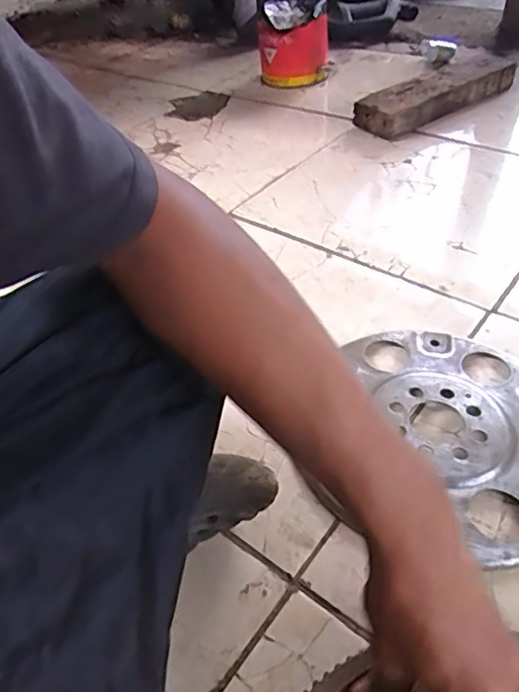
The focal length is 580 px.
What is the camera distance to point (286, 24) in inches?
46.88

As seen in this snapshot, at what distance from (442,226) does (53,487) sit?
67.2cm

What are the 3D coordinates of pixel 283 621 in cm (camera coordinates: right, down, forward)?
(1.7, 20.7, 45.2)

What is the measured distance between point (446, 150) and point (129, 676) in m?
0.939

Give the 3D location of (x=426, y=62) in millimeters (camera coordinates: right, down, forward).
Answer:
(382, -650, 1310)

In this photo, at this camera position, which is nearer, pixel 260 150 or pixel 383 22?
pixel 260 150

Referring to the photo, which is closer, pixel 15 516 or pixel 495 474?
pixel 15 516

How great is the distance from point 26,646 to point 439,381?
43.6 cm

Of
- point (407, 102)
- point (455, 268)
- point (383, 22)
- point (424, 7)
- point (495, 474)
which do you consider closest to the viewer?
point (495, 474)

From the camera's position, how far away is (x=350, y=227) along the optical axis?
0.836 metres

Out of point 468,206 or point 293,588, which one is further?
point 468,206

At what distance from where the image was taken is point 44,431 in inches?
13.29

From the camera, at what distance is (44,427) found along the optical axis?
338 mm

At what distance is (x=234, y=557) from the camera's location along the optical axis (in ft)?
1.611

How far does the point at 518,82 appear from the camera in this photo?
1242mm

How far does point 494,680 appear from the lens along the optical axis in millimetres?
298

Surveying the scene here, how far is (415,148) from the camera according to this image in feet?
3.299

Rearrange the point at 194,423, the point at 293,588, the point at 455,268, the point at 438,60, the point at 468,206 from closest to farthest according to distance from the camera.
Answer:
the point at 194,423
the point at 293,588
the point at 455,268
the point at 468,206
the point at 438,60

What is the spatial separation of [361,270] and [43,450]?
535mm

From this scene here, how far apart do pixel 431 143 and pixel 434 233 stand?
0.944 ft

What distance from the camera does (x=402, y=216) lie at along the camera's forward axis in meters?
0.867

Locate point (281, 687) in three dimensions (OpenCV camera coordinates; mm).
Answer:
(14, 237, 420)

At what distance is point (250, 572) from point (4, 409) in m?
0.250
